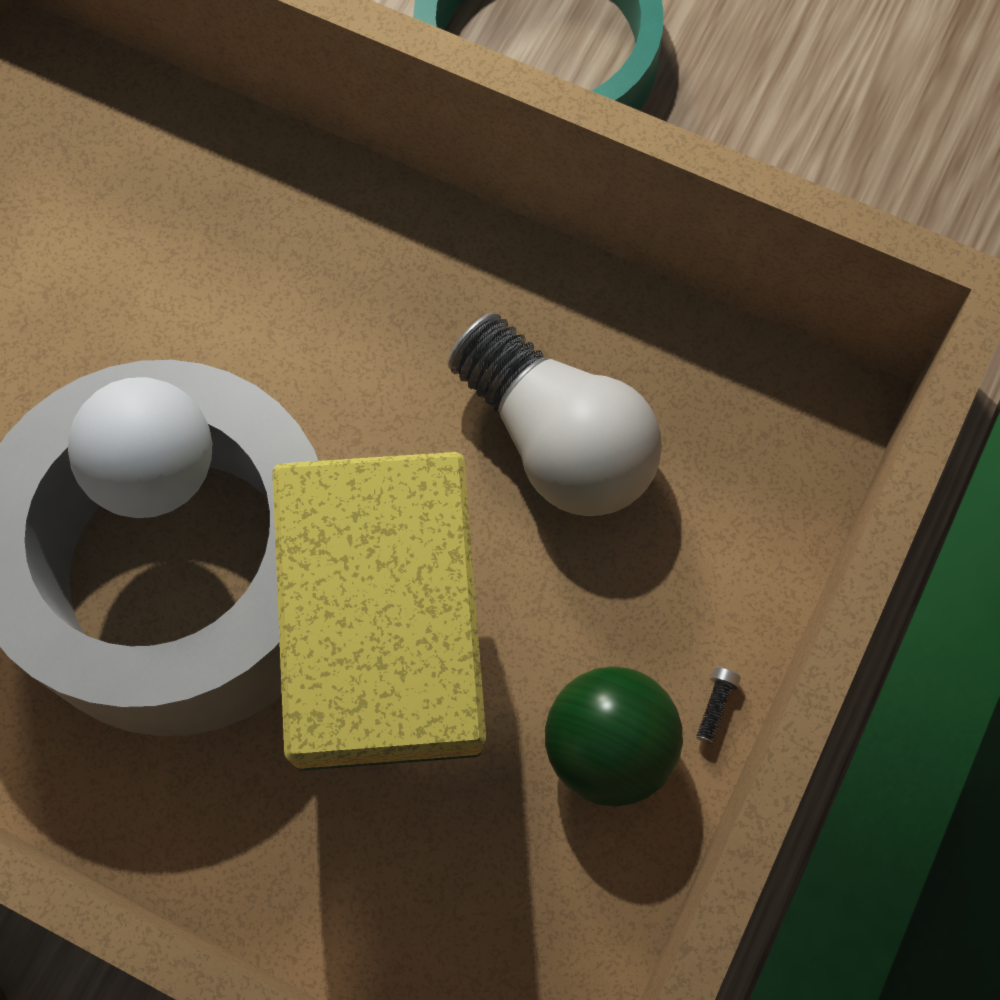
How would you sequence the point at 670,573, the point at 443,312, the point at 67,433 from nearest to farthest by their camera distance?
the point at 67,433 → the point at 670,573 → the point at 443,312

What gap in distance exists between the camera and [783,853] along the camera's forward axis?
0.477m

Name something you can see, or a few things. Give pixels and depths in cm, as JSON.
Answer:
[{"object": "sponge", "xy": [377, 612], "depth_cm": 42.3}, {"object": "ball", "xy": [140, 447], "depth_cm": 43.7}]

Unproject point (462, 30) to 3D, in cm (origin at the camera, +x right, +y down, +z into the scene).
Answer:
(-1.5, -18.2, 58.1)

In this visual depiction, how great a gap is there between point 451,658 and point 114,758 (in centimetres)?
13.6

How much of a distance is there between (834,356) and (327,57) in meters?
0.205

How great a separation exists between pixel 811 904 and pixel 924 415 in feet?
3.398

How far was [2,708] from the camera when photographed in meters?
0.494

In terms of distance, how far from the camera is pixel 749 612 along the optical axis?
500mm

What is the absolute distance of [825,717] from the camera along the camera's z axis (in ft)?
1.363

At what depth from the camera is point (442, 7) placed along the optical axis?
1.866 feet

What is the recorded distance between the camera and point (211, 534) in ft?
1.681

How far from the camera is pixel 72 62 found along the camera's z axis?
57.6 cm

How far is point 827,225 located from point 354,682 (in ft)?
0.665

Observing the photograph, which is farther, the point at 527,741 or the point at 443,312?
the point at 443,312

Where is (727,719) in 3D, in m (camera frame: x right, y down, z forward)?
(0.074, 0.071, 0.488)

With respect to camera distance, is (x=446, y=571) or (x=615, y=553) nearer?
(x=446, y=571)

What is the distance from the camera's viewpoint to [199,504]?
20.31 inches
